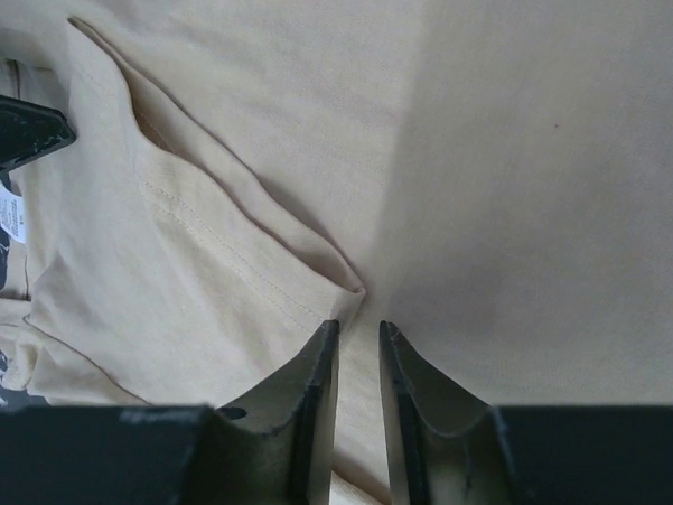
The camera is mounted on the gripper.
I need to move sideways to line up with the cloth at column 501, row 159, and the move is 4.0 cm to the right.
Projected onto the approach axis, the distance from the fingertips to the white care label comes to 12.0 cm.
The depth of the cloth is 12.0 cm.
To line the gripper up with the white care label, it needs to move 20.9 cm to the left.
